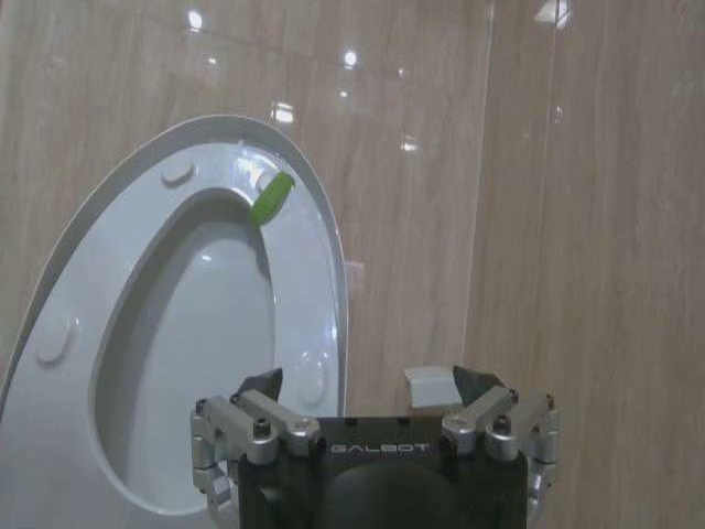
3D dist the surface at (x=280, y=158) to the lid @ (x=186, y=364) ... 25.3 centimetres.
depth to the surface at (x=624, y=98) ... 42.2 centimetres.
the surface at (x=354, y=151) depth ... 79.5 centimetres.
range to the lid @ (x=186, y=364) ... 48.2 centimetres.
3D dist the surface at (x=505, y=35) to the surface at (x=354, y=151) ... 37.7 centimetres.
camera-to-surface at (x=684, y=135) distance ... 34.2 centimetres.
sensor-to-surface at (x=525, y=151) distance ... 63.3 centimetres.
farther item, the surface at (x=505, y=35) vs the surface at (x=280, y=158) ... The surface at (x=505, y=35).
